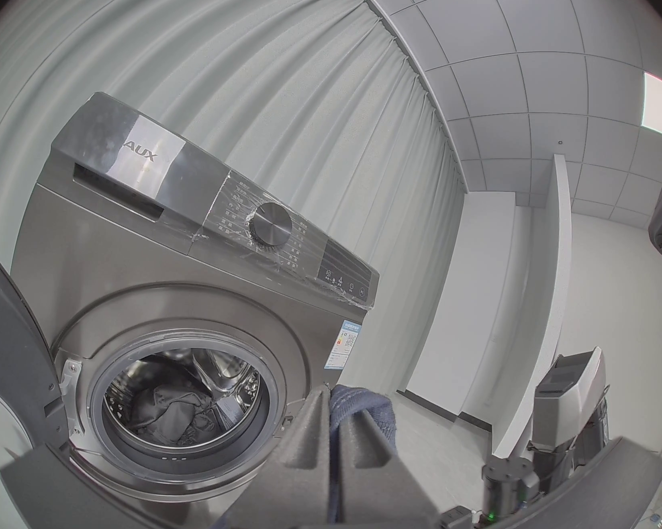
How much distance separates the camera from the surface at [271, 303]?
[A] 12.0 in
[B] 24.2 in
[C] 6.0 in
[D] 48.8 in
[A] 12.0 in

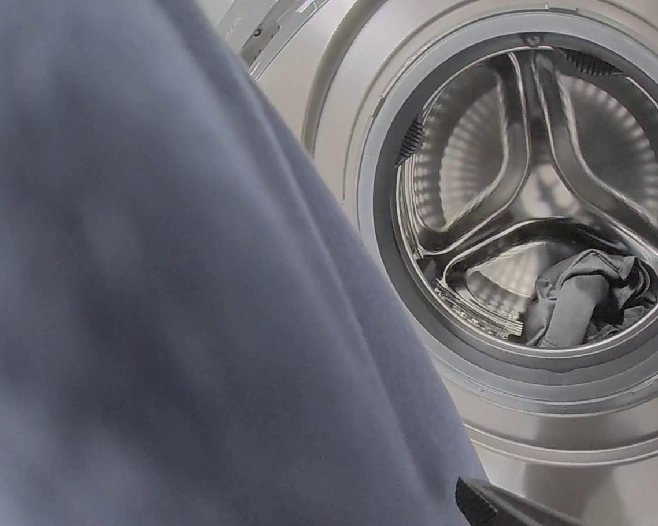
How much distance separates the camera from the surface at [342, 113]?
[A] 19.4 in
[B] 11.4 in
[B] 11.4 in

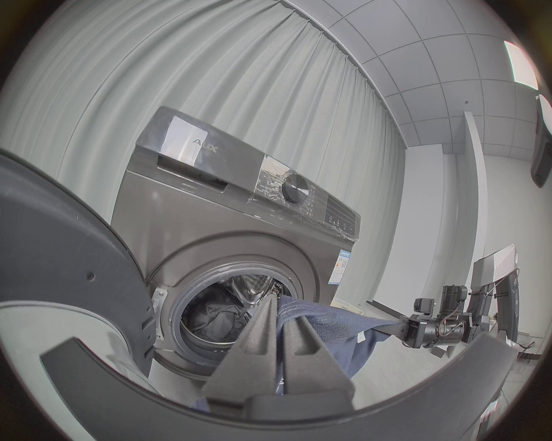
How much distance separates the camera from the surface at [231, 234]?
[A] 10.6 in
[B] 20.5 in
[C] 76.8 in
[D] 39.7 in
[A] 10.6 in

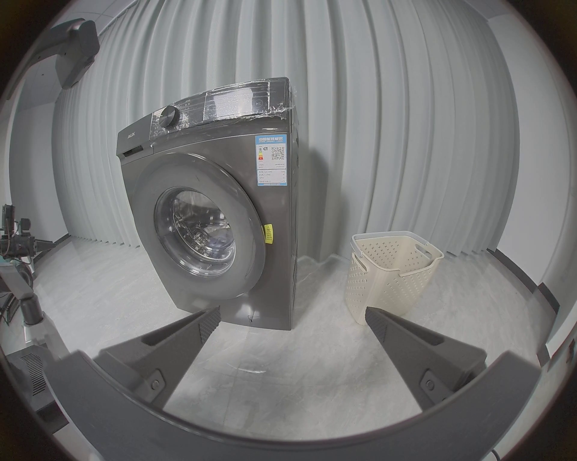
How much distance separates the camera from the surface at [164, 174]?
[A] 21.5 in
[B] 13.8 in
[B] 13.8 in

